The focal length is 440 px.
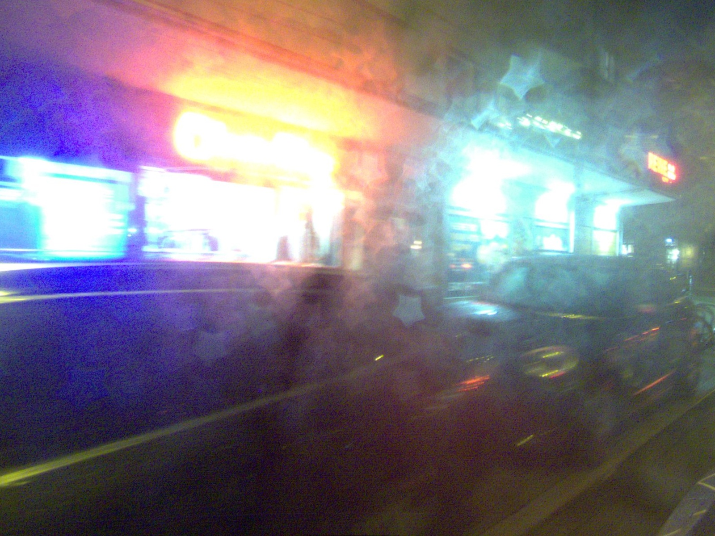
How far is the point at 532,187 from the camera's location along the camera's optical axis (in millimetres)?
12811

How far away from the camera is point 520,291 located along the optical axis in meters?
5.54

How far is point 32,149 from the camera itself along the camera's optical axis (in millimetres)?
5326

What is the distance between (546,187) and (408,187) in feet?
19.7

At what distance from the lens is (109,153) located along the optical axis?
5.85m

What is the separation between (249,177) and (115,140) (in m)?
2.17

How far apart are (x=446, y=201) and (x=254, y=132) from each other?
9.02 metres

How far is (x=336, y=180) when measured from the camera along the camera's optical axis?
8274 millimetres

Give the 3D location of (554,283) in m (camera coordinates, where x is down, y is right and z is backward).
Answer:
(0.18, 2.37, -5.35)

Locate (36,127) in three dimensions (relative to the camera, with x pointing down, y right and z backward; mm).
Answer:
(-1647, -3887, -5348)

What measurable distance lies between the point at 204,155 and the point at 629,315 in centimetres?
574

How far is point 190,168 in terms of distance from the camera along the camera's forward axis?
7.00 meters

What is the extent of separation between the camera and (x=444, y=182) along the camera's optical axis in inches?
405

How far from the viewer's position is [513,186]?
39.9ft

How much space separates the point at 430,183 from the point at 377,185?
157cm

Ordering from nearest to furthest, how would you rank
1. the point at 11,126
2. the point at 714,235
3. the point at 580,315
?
the point at 580,315
the point at 11,126
the point at 714,235

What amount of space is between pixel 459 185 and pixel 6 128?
28.1 feet

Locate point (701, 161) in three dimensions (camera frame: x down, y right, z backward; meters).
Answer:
(-8.66, 28.95, -37.35)

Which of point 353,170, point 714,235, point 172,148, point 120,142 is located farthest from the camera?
point 714,235

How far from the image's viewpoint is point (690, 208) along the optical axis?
125 feet

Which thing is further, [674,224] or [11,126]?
[674,224]

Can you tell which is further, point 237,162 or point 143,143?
point 237,162

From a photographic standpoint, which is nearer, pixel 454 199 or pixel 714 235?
pixel 454 199
